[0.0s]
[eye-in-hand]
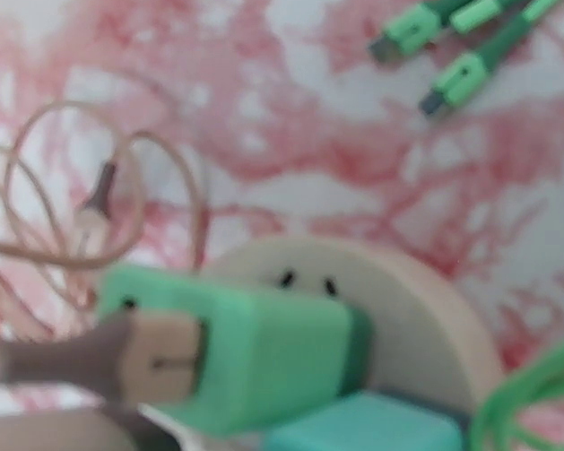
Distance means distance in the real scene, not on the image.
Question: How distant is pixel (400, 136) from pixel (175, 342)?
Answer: 90 millimeters

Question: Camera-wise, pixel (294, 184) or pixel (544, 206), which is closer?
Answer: pixel (544, 206)

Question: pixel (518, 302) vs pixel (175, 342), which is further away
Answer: pixel (518, 302)

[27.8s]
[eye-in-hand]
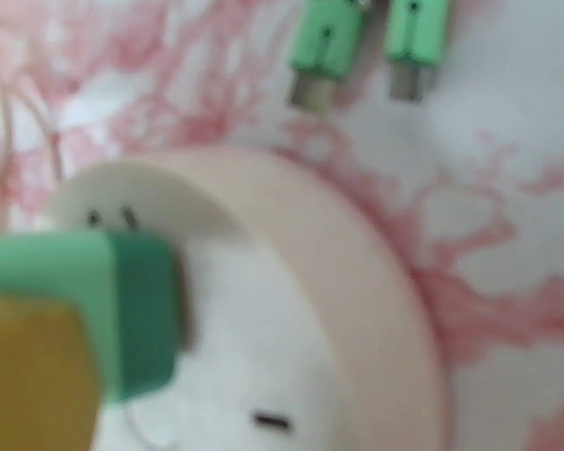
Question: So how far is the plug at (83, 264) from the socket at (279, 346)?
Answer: 31 millimeters

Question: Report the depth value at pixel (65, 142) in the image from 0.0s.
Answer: 252 millimeters

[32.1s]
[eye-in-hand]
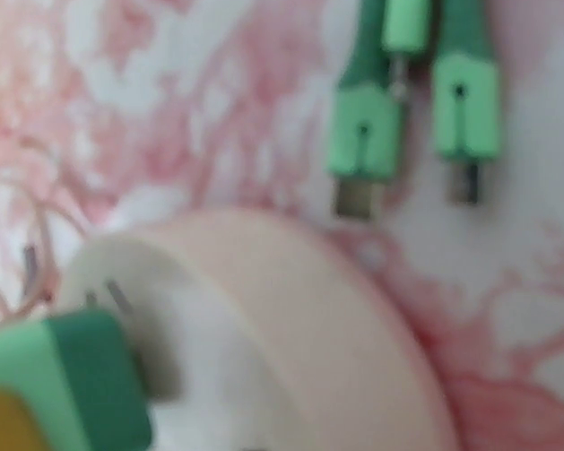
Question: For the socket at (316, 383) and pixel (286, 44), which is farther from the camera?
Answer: pixel (286, 44)

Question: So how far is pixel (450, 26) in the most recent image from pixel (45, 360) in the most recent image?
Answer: 75 millimeters

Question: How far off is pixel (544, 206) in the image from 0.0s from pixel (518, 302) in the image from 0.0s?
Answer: 25 millimeters

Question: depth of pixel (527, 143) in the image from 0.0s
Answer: 142 millimeters

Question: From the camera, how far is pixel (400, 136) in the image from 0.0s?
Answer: 163 millimeters

